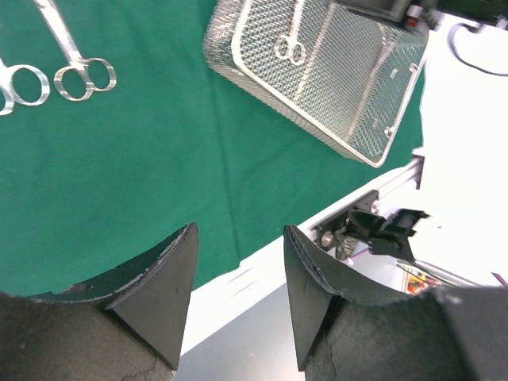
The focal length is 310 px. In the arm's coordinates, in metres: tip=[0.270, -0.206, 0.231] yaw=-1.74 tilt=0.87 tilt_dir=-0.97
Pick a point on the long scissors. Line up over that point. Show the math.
Long scissors: at (78, 63)
Spot straight below the gripper: (108, 157)
Offset right in the picture ≈ -0.015 m
Offset up in the picture ≈ 0.085 m
Picture right, in the arm's axes = (cos(yaw), sin(yaw)) = (cos(-1.74), sin(-1.74)) = (-0.168, -0.986)
Picture up, in the arm's axes = (-sin(yaw), cos(yaw)) = (0.986, -0.168)
Move = offset right × picture right + offset up × picture up = -0.015 × (-0.168, -0.986) + 0.085 × (0.986, -0.168) = (0.086, 0.001) m
Goal = tip + move = (0.270, -0.206) + (0.086, 0.001) = (0.356, -0.205) m
Distance to move = √(0.086² + 0.001²) = 0.086 m
Lined up to begin with (within 0.02 m)? 0.086 ≥ 0.02, so no
